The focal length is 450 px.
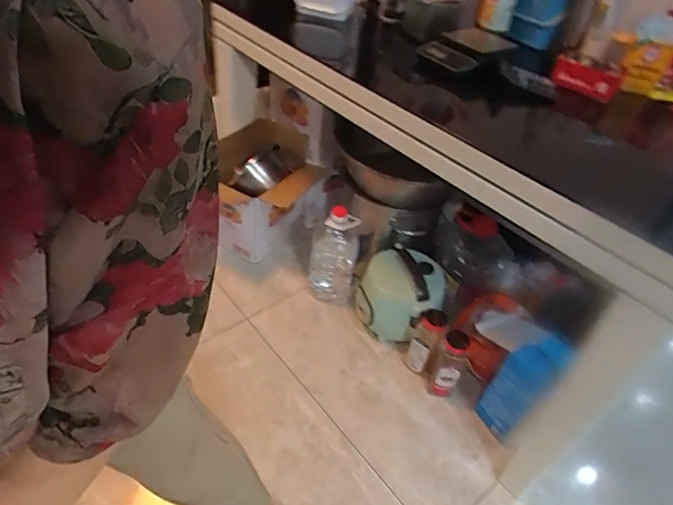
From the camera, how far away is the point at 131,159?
162 millimetres

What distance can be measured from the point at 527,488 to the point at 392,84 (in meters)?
1.17

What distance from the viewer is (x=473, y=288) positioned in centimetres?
134.0

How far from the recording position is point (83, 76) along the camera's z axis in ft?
0.47

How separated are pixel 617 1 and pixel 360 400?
3.884ft

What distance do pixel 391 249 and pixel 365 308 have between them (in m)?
0.19

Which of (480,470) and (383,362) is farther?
(383,362)

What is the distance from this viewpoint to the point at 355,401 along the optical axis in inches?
48.62

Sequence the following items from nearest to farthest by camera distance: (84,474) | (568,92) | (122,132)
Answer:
(122,132) → (84,474) → (568,92)

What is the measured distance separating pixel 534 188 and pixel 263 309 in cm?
92.3

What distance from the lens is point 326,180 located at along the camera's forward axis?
1583mm

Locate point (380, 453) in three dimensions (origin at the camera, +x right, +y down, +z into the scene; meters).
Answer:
(0.112, 0.507, 1.130)

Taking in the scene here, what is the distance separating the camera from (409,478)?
1085 mm

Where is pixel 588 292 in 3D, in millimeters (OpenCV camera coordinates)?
(711, 112, 1260)

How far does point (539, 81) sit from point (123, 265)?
3.341 ft

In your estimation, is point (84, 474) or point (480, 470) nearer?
point (84, 474)

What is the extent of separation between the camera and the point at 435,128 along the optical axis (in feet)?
2.79

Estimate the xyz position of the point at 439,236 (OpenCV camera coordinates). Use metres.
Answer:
(0.320, -0.050, 1.391)

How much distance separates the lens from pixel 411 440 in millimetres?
1164

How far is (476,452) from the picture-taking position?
1.14 metres

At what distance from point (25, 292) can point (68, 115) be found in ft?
0.22

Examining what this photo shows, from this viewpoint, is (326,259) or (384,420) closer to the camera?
(384,420)

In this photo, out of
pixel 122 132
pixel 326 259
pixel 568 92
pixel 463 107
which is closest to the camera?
pixel 122 132
